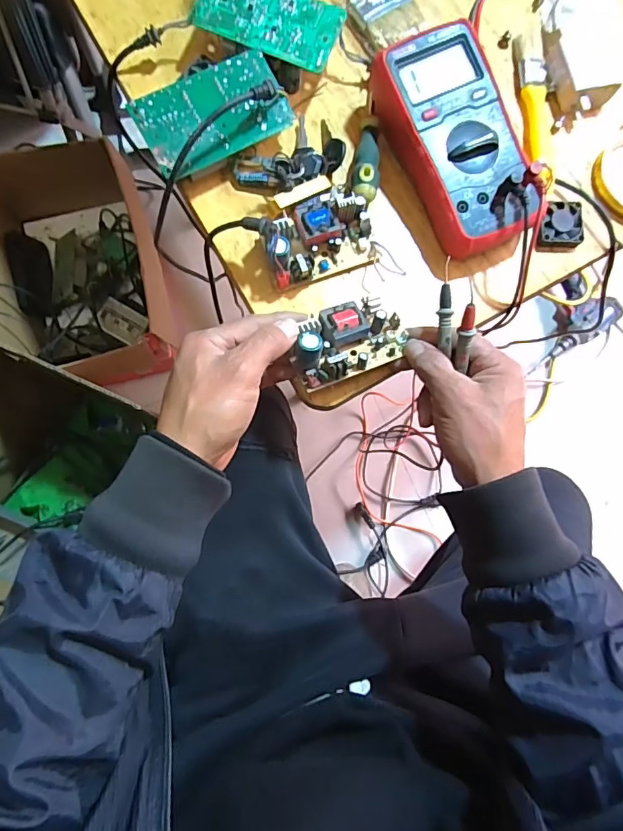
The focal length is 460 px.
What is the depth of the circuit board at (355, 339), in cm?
36.5
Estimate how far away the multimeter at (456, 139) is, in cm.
39.2
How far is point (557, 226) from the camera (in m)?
0.420
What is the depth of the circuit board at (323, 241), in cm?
39.2
